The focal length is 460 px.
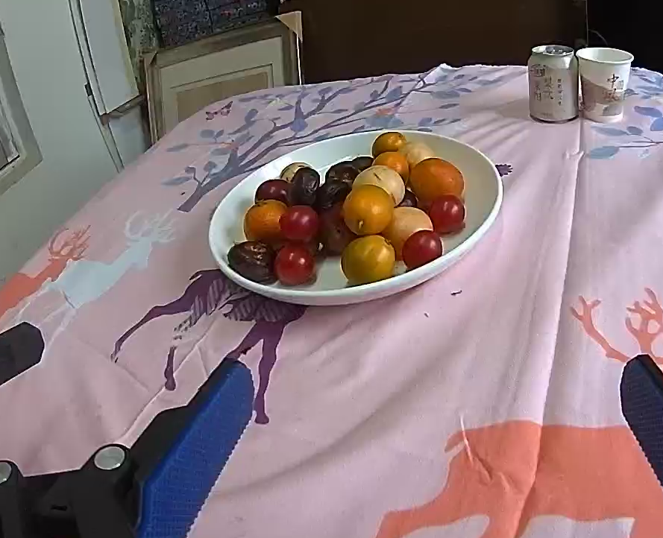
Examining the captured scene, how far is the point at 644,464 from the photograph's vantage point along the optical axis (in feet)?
0.573

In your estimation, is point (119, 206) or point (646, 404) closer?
point (646, 404)

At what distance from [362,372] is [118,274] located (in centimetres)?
30.0

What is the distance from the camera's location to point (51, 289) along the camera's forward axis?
45.3 centimetres

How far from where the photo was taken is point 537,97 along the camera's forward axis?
1.628 ft

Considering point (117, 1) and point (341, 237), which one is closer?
point (341, 237)

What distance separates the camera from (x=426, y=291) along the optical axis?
0.325 meters

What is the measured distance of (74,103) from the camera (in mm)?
1346

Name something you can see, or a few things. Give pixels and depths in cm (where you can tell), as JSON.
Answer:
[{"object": "drink can", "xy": [552, 84], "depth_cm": 47.0}, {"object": "white plate", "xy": [479, 209]}, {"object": "paper cup", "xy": [605, 84], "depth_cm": 43.6}]

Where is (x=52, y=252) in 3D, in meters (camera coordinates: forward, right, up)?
(0.518, -0.368, 0.013)

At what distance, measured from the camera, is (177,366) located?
32.9 cm

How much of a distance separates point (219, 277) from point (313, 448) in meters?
0.203

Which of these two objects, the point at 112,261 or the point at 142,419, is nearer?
the point at 142,419

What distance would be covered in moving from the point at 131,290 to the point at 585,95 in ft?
1.833

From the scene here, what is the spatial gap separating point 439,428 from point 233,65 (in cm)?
144.6

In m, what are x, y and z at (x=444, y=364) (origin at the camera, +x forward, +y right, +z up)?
(0.269, 0.066, -0.058)

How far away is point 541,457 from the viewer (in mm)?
201

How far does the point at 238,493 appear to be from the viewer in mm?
232
